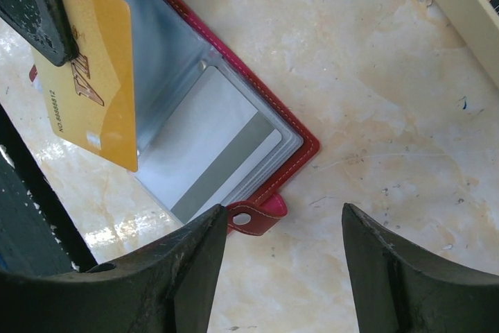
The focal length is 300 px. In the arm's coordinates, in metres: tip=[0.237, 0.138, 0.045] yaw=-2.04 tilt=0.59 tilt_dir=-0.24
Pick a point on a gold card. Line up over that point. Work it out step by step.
Gold card: pixel (89, 88)
Where the gripper would land: (293, 185)
Gap right in the picture ≈ -0.089 m
Gap up in the picture ≈ 0.058 m
Picture right, in the arm's axes = (cos(yaw), sin(yaw)) = (cos(-2.04), sin(-2.04)) = (-0.452, -0.892)
Picture up, in the arm's axes = (-sin(yaw), cos(yaw)) = (0.892, -0.452)
Move = gap right * picture right + gap up * picture up = -0.089 * (-0.452, -0.892) + 0.058 * (0.892, -0.452) = (0.092, 0.053) m
Target = tip + move = (0.237, 0.138) + (0.092, 0.053) = (0.329, 0.191) m
Length of the move = sqrt(0.092^2 + 0.053^2) = 0.106 m
Lined up before moving (within 0.02 m)? 0.106 >= 0.02, so no
